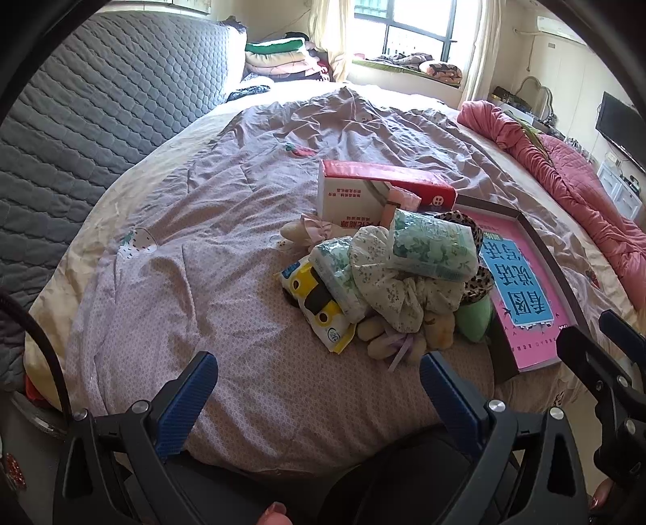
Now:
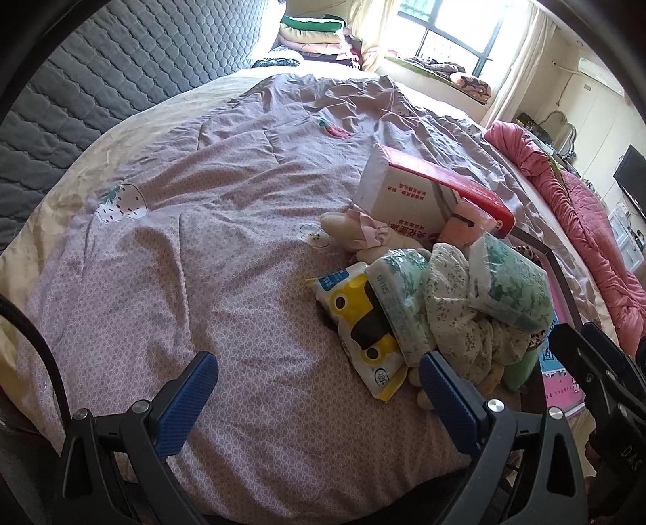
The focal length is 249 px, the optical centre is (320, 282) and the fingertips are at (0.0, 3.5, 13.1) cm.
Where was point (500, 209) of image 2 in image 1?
[437, 186]
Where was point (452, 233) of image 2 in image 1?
[387, 217]
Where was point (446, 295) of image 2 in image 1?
[367, 263]
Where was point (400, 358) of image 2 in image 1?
[344, 318]
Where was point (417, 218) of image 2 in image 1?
[361, 212]
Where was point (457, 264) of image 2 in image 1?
[376, 239]
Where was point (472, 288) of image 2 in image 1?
[387, 253]
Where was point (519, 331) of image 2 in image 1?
[448, 282]
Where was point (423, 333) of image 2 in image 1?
[353, 294]
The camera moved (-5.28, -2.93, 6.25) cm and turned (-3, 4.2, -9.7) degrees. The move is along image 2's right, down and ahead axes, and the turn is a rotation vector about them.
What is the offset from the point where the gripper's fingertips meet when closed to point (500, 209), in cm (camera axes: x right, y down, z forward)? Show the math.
Same point in image 1: (437, 186)
Lens distortion: too large to triangulate
Depth by eye ~ 21.6 cm
Right of the camera ~ 20.1 cm
Down from the camera ~ -8.2 cm
From the fingertips = (right, down, depth) - fingertips = (20.1, -8.2, 21.6) - (0.0, 3.5, 13.1) = (20.1, -11.7, 8.5) cm
Between the fingers? no
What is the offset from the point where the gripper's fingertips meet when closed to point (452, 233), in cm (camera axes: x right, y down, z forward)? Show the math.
Same point in image 1: (387, 217)
Lens distortion: too large to triangulate
Depth by eye ~ 20.2 cm
Right of the camera ~ 12.1 cm
Down from the camera ~ -4.5 cm
From the fingertips = (right, down, depth) - fingertips = (12.1, -4.5, 20.2) - (0.0, 3.5, 13.1) = (12.1, -8.0, 7.1) cm
Between the fingers? no
